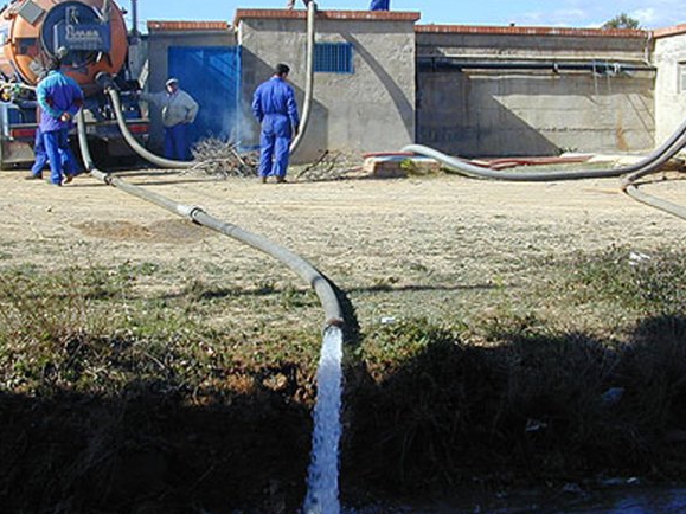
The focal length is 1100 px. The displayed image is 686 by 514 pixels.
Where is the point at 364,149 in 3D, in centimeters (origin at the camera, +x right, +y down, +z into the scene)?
(37, -184, 1887)

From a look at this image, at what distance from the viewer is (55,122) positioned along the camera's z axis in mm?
13668

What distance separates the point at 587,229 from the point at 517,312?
3357 millimetres

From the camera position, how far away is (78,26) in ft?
51.7

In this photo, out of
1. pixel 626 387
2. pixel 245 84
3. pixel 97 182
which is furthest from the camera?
pixel 245 84

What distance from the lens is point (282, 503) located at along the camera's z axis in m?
6.06

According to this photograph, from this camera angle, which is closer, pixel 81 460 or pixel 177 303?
pixel 81 460

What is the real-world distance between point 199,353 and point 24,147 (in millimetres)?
9970

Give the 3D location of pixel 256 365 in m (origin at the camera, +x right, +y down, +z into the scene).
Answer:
(-0.52, 0.66, 6.64)

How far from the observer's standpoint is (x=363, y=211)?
12.1 meters

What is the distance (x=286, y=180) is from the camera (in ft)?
50.0

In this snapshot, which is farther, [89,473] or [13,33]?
[13,33]

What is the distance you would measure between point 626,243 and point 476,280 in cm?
221

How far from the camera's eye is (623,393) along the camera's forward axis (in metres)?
7.12

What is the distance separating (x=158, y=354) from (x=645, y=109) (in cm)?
1612

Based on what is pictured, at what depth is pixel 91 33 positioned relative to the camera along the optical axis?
51.8ft

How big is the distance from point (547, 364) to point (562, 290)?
5.45 feet

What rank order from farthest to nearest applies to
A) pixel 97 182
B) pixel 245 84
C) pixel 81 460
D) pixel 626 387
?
pixel 245 84
pixel 97 182
pixel 626 387
pixel 81 460

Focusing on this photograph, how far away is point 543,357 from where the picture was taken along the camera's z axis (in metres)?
7.11

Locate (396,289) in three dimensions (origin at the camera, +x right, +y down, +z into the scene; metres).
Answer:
(0.41, 0.25, 8.38)

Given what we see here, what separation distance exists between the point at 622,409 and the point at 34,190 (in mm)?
8836

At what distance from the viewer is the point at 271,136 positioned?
14728mm

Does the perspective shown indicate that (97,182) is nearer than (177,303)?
No
